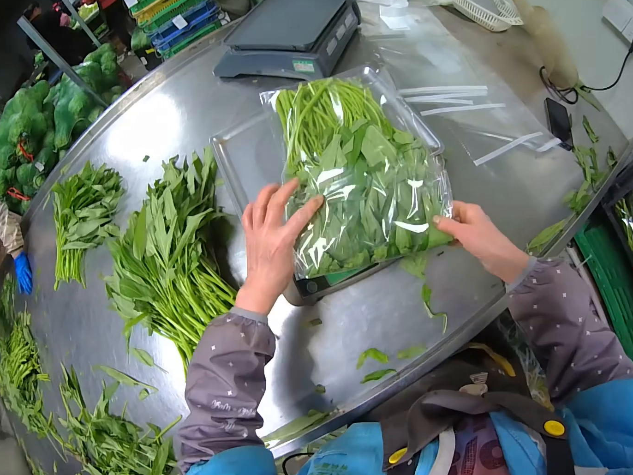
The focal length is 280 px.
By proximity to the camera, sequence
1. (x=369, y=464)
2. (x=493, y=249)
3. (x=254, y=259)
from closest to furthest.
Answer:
(x=369, y=464) → (x=493, y=249) → (x=254, y=259)

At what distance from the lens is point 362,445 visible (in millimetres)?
228

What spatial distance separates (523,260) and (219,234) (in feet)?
1.75

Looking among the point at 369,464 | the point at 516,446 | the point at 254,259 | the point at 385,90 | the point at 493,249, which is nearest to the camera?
the point at 516,446

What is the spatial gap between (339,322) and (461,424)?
288 millimetres

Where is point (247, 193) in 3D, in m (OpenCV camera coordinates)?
(-0.108, -0.070, 0.435)

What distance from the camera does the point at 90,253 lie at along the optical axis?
59.0cm

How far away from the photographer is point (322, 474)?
0.628 ft

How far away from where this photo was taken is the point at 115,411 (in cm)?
46.9

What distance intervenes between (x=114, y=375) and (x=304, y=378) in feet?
1.55

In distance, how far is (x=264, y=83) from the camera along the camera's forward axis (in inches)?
25.08

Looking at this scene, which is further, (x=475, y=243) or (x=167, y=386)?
(x=167, y=386)

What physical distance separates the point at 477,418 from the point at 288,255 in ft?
0.95

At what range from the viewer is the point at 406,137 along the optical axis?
37.5cm

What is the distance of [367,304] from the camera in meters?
0.48

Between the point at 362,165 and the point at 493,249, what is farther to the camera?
the point at 362,165

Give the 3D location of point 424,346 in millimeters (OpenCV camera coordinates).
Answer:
(186, 189, 441)

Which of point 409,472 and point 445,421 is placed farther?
point 445,421

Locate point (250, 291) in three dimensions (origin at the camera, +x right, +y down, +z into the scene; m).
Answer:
(-0.082, 0.066, 0.340)

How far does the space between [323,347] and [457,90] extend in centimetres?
65.5

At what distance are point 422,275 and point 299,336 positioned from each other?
24.3 cm

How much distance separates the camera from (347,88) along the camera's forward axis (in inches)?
17.25

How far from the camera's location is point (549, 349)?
0.23 meters
